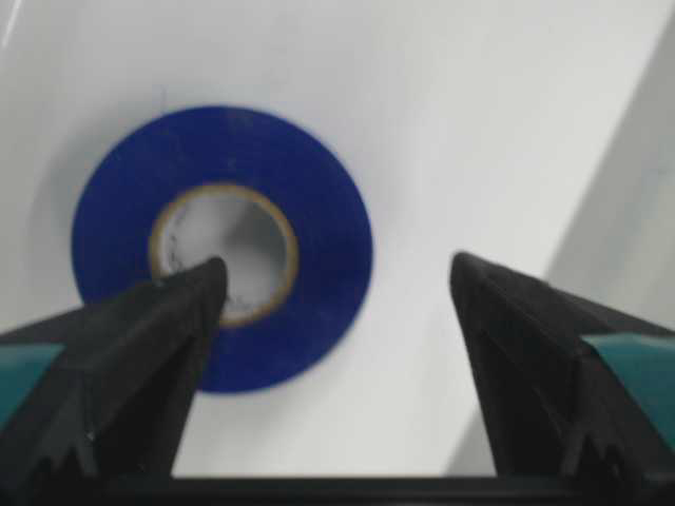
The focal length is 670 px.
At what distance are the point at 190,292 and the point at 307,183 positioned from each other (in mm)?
44

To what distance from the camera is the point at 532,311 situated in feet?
0.389

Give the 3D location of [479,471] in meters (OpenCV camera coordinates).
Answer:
(0.047, 0.069, 0.208)

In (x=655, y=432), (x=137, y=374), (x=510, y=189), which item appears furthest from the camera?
(x=510, y=189)

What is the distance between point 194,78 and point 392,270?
77 mm

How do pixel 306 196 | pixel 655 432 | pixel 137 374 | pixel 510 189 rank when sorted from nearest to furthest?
pixel 655 432 < pixel 137 374 < pixel 306 196 < pixel 510 189

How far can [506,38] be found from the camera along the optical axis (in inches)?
7.14

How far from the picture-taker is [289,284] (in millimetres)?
171

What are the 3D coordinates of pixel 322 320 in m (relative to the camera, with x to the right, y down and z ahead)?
(-0.001, 0.019, 0.174)

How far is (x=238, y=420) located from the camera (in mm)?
201

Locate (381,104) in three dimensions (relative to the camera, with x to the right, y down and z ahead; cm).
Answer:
(1.5, -3.9, 18.4)

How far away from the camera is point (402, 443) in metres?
0.205

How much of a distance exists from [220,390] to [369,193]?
2.65 inches

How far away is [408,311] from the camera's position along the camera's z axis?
0.197 meters

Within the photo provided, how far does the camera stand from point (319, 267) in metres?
0.171

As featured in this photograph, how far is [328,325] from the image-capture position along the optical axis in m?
0.174

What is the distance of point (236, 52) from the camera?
180mm

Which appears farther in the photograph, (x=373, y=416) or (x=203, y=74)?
(x=373, y=416)

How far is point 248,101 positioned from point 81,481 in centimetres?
11.7

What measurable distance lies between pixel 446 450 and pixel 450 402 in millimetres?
16

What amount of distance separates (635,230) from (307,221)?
0.314 ft

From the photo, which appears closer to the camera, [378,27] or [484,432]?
[378,27]

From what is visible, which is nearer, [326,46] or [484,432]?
[326,46]
